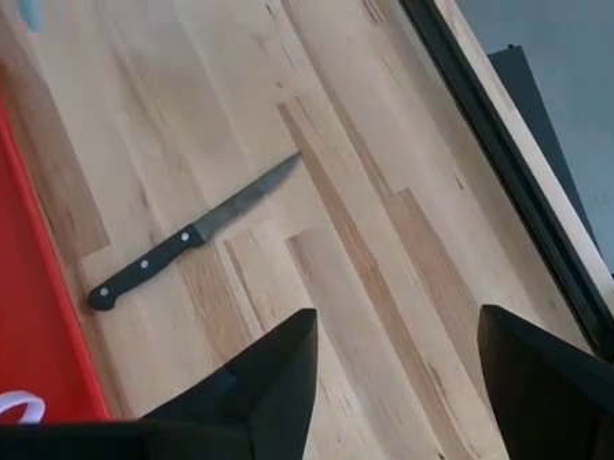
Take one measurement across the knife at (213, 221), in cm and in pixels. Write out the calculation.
Physical span ≈ 20.5 cm
Edge pixels: (90, 307), (296, 165)
Span in pixels = sqrt((296 - 90)^2 + (307 - 165)^2) = 250 px
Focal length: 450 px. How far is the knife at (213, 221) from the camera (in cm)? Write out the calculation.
Distance from the camera = focal length * physical span / span in pixels = 450 * 20.5 / 250 = 36.9 cm
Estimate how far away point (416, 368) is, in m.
0.35
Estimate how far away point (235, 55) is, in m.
0.40
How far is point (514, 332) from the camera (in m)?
0.09
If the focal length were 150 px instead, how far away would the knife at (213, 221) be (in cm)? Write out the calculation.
Distance from the camera = focal length * physical span / span in pixels = 150 * 20.5 / 250 = 12.3 cm
